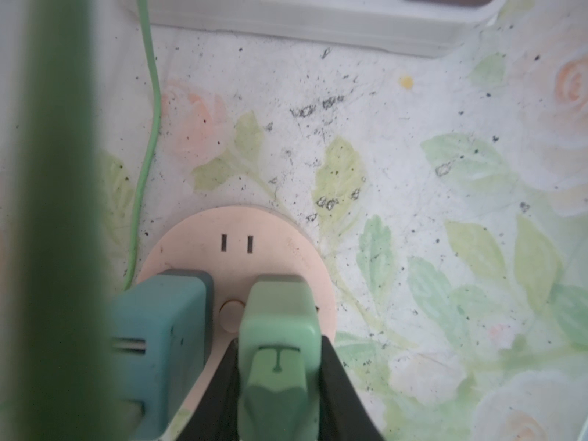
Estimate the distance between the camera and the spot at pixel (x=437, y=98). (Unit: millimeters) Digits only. 146
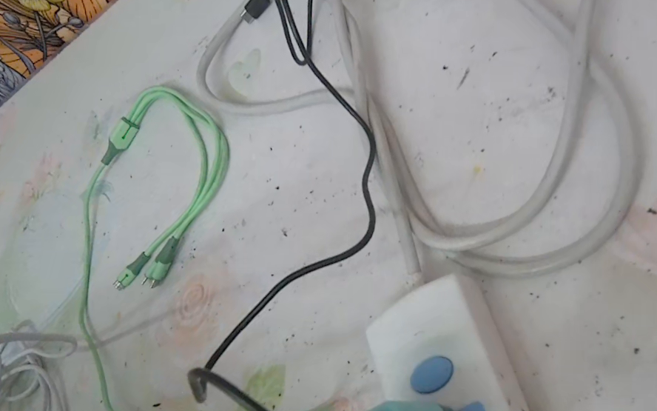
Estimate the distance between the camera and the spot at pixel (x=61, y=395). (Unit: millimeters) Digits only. 426
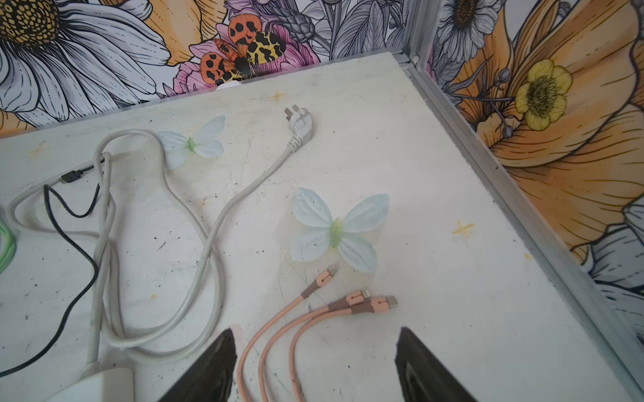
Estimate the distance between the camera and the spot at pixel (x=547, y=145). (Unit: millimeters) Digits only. 247
